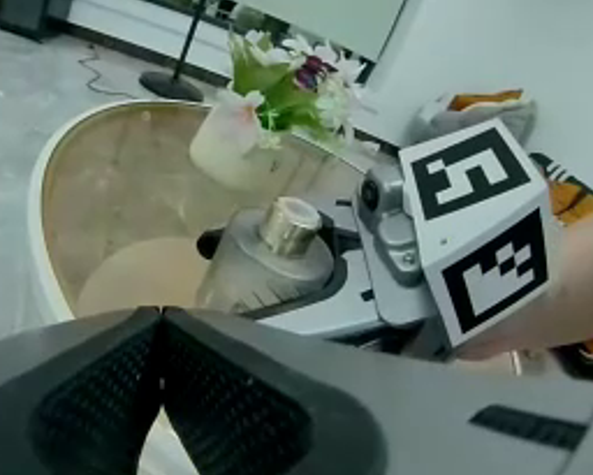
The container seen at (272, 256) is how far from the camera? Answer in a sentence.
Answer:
The container seen at (272, 256) appears at a camera distance of 0.7 feet.
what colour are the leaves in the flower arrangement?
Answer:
Green
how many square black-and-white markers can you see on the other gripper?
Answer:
Two markers are visible.
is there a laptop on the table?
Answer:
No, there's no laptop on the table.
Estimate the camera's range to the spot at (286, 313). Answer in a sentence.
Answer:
From the lens, the spot at (286, 313) is about 0.6 feet away.
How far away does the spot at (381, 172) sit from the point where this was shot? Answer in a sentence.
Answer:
From where the picture was taken, the spot at (381, 172) is about 0.7 feet away.
